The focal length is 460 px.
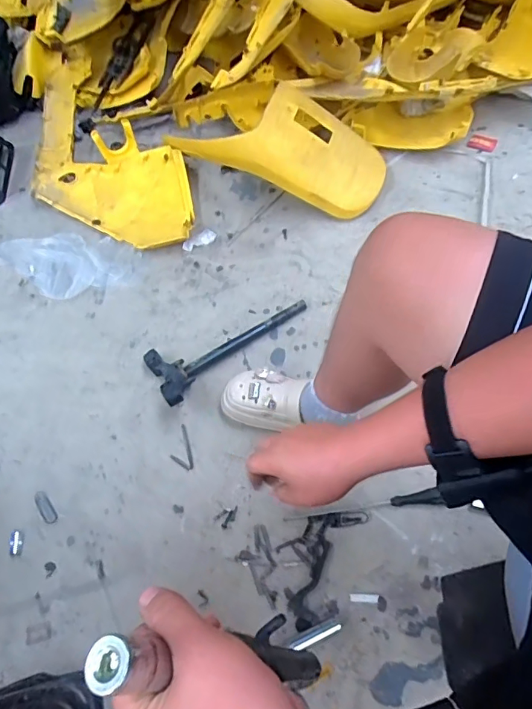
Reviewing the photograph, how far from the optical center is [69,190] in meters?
1.294

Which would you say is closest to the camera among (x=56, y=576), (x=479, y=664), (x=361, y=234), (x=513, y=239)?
(x=513, y=239)

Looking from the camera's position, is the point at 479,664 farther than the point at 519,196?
No

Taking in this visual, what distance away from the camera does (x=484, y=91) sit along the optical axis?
1.250 meters

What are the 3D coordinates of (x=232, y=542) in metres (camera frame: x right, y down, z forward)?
(-0.061, 0.340, 0.841)

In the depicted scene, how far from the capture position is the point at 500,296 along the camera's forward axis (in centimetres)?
42.2

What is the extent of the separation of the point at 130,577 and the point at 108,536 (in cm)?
8.7

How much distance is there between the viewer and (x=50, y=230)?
1.238m

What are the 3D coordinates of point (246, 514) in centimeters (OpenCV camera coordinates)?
(-3.6, 29.7, 86.3)

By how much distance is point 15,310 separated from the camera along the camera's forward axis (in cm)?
113.0

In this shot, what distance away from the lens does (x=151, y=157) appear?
1287 millimetres

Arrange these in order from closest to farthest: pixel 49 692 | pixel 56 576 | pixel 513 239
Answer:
pixel 513 239
pixel 49 692
pixel 56 576

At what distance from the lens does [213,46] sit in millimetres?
1430

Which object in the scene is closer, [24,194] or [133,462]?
[133,462]

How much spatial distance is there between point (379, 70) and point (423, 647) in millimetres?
1426

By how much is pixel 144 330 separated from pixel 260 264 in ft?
1.052

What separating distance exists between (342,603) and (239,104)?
1.232 metres

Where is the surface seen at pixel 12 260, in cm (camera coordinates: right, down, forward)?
(-65.3, -24.2, 119.9)

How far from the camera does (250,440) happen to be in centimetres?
95.2

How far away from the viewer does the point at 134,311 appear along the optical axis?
110.4 centimetres

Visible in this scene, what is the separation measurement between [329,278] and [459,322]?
2.258 feet

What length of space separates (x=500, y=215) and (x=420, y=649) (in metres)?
0.949

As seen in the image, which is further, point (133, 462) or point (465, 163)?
point (465, 163)
